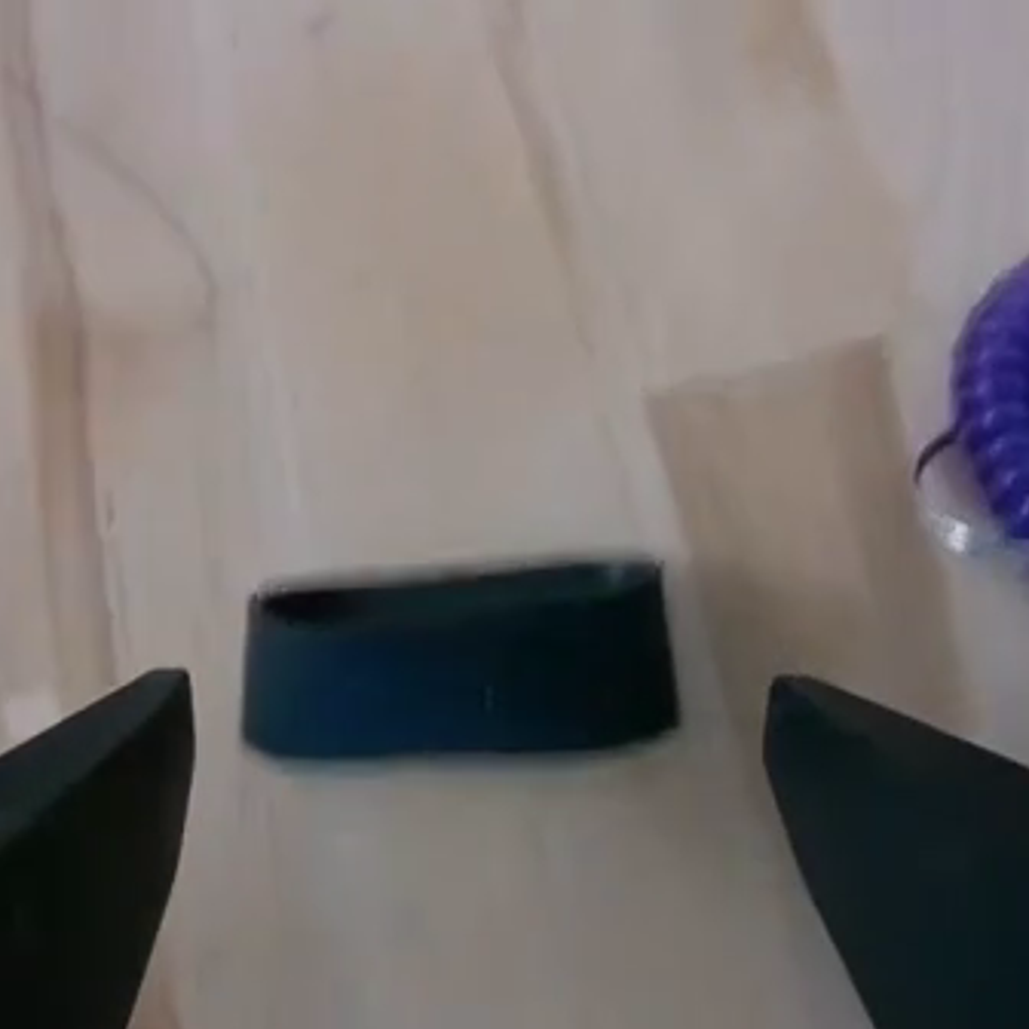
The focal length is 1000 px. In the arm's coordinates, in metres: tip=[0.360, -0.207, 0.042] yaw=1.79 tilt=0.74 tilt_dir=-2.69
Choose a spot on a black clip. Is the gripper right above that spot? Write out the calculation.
Black clip: at (460, 659)
Going straight down, the gripper lands at: (485, 744)
Offset right in the picture ~ -0.002 m
Offset up in the picture ~ 0.009 m
Picture right, in the arm's axes = (cos(yaw), sin(yaw)) = (cos(1.79), sin(1.79)) = (-0.217, 0.976)
Picture up, in the arm's axes = (-sin(yaw), cos(yaw)) = (-0.976, -0.217)
Move = offset right * picture right + offset up * picture up = -0.002 * (-0.217, 0.976) + 0.009 * (-0.976, -0.217) = (-0.008, -0.004) m
Goal = tip + move = (0.360, -0.207) + (-0.008, -0.004) = (0.352, -0.211) m
Length of the move = sqrt((-0.008)**2 + (-0.004)**2) = 0.009 m
Lined up (within 0.02 m)? 0.009 < 0.02, so yes
